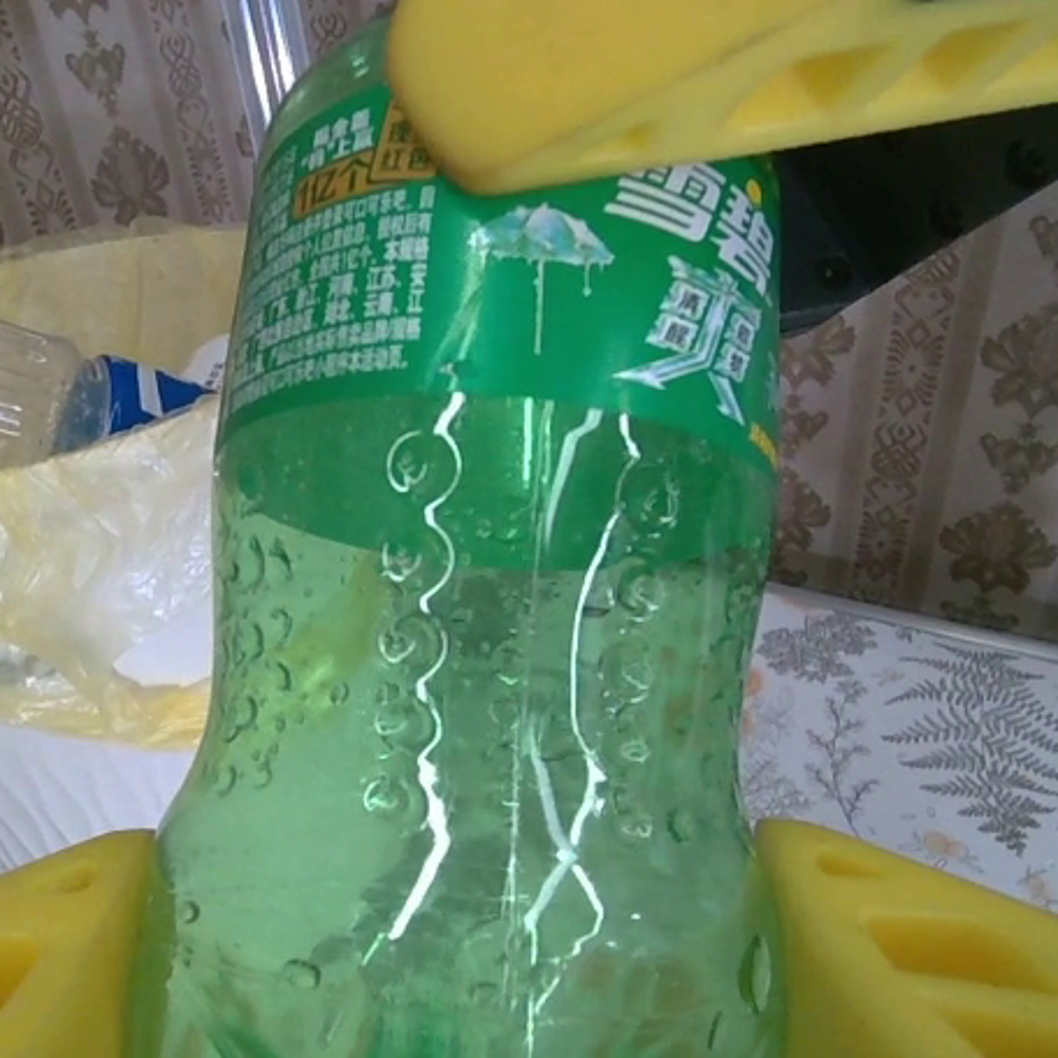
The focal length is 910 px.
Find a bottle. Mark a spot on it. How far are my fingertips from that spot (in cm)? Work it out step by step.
Where the fingertips would meet: pixel (452, 879), depth ≈ 9.4 cm
Bottle: pixel (460, 878), depth ≈ 7.3 cm
Forward = object depth - fingertip depth = 7.3 - 9.4 = -2.1 cm
Right of the fingertips ≈ 0.0 cm
Down from the fingertips ≈ -0.8 cm
Total distance = √(forward² + right² + down²) = √((-2.1)² + 0.0² + (-0.8)²) = 2.2 cm
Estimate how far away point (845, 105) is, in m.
0.07
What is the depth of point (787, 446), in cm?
64.6
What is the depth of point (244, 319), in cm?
9.3
